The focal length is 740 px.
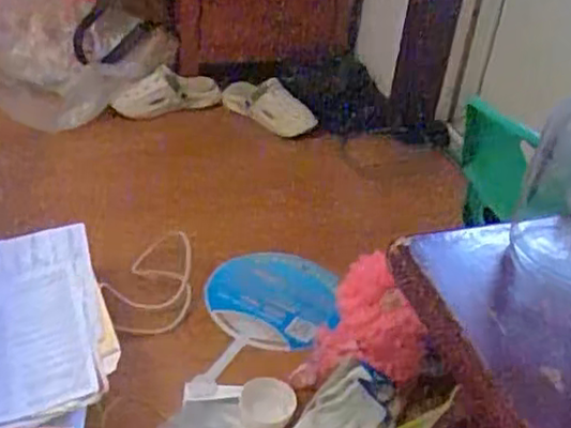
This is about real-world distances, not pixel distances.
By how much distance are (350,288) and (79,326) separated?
42.5cm

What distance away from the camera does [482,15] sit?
6.306ft

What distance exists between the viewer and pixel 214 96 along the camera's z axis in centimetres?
184.1

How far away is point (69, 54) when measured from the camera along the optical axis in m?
1.878

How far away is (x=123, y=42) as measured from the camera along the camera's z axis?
2.095m

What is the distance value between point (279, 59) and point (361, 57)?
0.673ft

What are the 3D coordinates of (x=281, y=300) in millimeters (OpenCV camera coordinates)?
(-7, 164, 1422)

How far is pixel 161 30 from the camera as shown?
6.604 ft

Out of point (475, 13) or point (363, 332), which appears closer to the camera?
point (363, 332)

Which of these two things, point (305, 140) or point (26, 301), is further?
point (305, 140)

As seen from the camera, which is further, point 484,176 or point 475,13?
point 475,13

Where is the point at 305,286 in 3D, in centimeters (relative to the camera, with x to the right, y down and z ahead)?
(4.0, 13.7, 141.5)

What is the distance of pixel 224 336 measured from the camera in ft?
4.410

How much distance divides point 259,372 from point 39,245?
42.9cm

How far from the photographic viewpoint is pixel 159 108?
1.885m

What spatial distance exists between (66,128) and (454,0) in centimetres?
102.8

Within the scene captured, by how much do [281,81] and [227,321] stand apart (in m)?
0.707

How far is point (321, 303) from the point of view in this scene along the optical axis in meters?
1.376

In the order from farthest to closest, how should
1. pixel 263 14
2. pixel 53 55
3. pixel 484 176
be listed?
pixel 53 55, pixel 263 14, pixel 484 176

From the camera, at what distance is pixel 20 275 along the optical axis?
1.226 metres

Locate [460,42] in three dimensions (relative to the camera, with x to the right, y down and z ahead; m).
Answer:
(0.471, -0.463, 1.978)

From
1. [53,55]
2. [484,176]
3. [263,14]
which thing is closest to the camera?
[484,176]

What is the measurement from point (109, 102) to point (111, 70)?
0.081m
